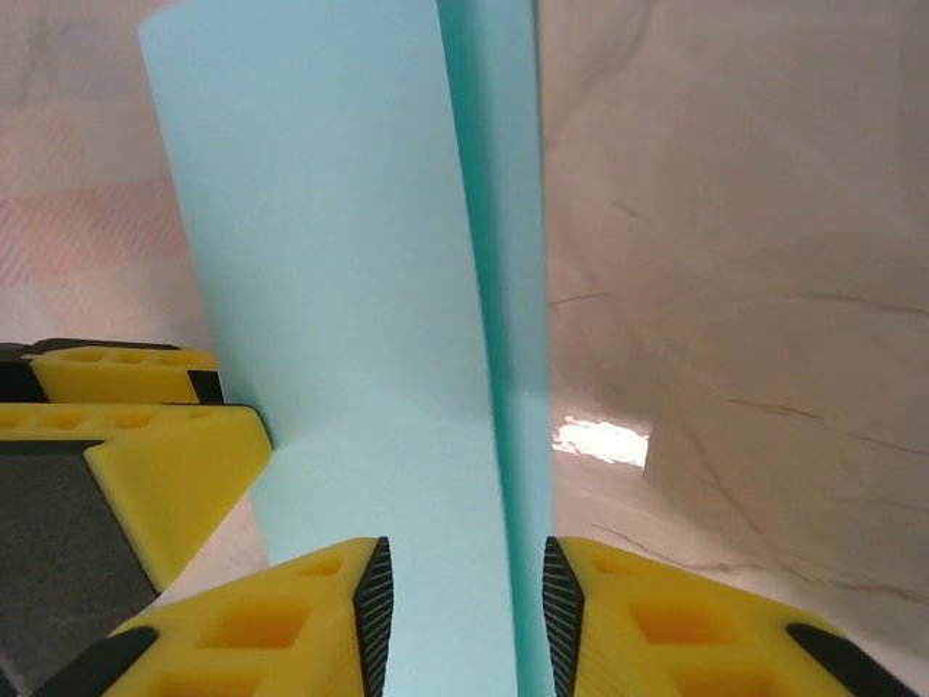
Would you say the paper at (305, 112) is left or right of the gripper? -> Left
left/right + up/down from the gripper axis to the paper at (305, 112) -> Left 31 mm; up 65 mm
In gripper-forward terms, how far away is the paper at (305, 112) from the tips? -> Approx. 50 mm
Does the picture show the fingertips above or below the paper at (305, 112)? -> Below
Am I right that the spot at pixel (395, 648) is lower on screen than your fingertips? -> Yes
